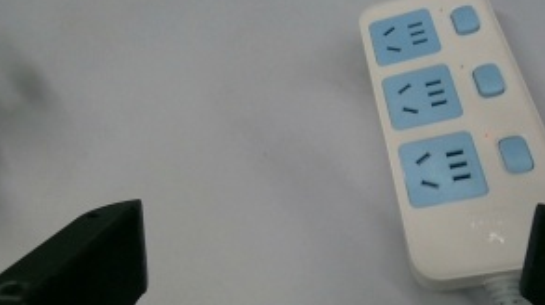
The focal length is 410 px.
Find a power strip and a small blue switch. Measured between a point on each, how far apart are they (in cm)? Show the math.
Power strip: pixel (477, 170), depth ≈ 18.1 cm
Small blue switch: pixel (514, 151), depth ≈ 18.0 cm
Difference across the image ≈ 1.8 cm
Depth difference = 18.1 - 18.0 = 0.1 cm
Total distance = √(difference across the image² + depth difference²) = √(1.8² + 0.1²) = 1.8 cm
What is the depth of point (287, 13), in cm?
29.7
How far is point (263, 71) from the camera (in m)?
0.28
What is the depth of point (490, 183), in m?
0.18
